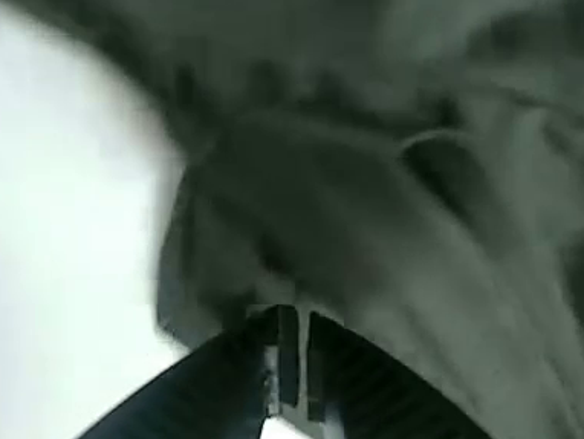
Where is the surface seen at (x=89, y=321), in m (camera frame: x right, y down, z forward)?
(-0.041, 0.021, 0.144)

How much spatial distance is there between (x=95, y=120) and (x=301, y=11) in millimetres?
43

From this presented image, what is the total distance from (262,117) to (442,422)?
2.52 inches

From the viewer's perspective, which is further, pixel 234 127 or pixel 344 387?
pixel 234 127

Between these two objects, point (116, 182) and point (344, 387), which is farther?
point (116, 182)

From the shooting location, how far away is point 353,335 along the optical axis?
12.3 cm

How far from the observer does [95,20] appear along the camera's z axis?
0.122m

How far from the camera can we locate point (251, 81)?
0.127 meters

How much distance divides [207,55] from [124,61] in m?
0.015

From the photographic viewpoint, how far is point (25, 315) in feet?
0.475

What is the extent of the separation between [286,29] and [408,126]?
28mm

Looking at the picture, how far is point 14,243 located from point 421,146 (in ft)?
0.267

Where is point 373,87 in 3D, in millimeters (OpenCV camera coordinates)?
(15, -24, 126)

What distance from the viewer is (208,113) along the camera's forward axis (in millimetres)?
129

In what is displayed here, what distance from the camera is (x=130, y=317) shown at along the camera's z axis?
0.469 feet

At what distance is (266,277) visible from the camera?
0.449 ft

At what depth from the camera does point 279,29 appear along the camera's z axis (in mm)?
122

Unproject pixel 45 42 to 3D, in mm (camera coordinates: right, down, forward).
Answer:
(-43, -31, 125)

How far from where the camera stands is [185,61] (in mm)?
125

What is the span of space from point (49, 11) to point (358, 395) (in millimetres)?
83
